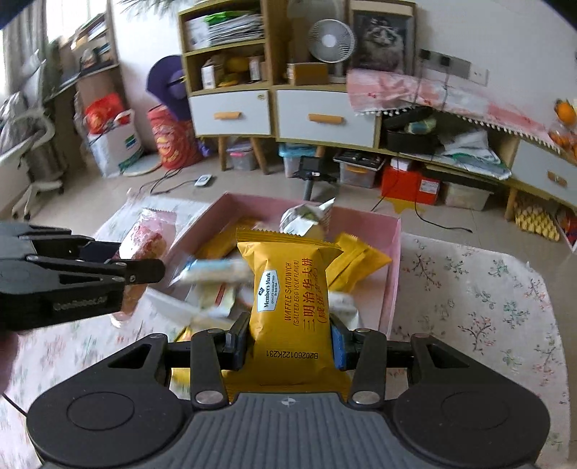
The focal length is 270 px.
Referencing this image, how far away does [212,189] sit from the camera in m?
1.09

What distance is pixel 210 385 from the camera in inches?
2.39

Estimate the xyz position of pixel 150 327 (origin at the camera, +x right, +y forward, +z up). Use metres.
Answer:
(-0.160, 0.271, -0.083)

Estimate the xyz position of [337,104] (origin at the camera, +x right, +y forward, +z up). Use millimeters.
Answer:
(162, 805, 516)

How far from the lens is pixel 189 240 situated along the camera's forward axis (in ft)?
1.06

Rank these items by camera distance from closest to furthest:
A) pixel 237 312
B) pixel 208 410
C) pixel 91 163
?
pixel 208 410 < pixel 237 312 < pixel 91 163

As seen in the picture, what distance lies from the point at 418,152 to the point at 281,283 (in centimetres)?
90.6

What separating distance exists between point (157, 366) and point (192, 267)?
0.21 meters

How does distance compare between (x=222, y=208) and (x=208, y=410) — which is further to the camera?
(x=222, y=208)

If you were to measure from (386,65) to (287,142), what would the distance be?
54.2cm

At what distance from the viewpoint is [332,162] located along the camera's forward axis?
1.03m

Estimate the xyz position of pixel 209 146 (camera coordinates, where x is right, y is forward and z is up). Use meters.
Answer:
(-0.383, 1.163, 0.517)

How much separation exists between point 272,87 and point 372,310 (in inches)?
34.57

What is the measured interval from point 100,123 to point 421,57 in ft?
5.34

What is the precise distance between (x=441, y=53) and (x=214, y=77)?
0.93 meters

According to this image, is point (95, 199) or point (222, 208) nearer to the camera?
point (222, 208)

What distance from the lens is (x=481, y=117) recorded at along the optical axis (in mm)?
641

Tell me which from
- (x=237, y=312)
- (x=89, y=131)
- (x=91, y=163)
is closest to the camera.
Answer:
(x=237, y=312)

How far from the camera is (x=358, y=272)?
0.853 feet

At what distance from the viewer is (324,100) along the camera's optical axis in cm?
80.8

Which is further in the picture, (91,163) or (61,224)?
(91,163)

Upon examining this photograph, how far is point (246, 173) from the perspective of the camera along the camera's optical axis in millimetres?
1168

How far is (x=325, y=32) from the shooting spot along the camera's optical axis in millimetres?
715
